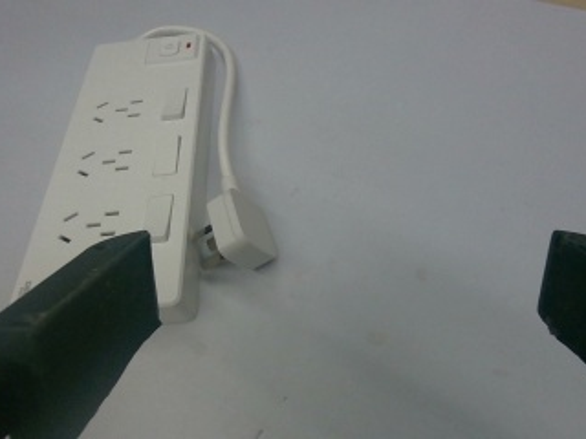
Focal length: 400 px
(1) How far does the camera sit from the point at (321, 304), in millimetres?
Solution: 208
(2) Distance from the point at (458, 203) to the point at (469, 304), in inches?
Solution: 2.4
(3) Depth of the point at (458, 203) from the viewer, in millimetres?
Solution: 230
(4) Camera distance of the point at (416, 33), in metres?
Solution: 0.315
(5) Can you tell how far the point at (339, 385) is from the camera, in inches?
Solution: 7.4
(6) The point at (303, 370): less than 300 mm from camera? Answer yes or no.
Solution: Yes
